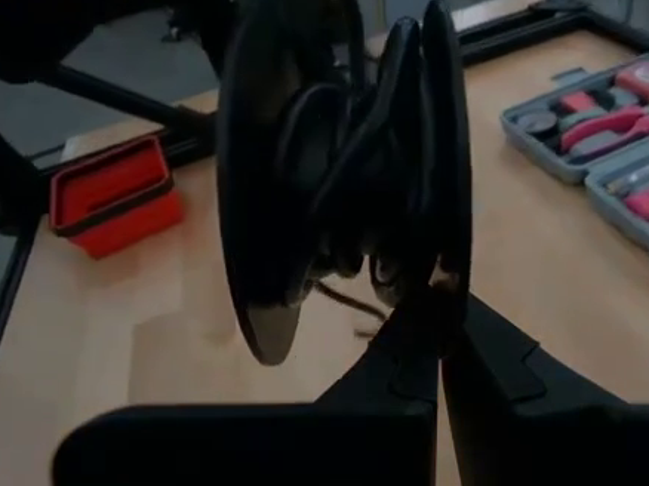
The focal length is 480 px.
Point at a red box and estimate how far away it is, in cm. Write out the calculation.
Position in the image: (117, 218)
Endpoints: (50, 226), (171, 177)
Apparent size = √((171 - 50)² + (226 - 177)²) = 131 px
Actual size ≈ 11.7 cm
Depth = focal length × actual size / apparent size = 480 × 11.7 / 131 = 42.9 cm
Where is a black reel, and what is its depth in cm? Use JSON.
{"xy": [341, 151], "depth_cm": 10.1}
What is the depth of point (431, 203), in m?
0.094
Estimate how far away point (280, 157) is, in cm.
10.2
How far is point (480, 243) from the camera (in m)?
0.403
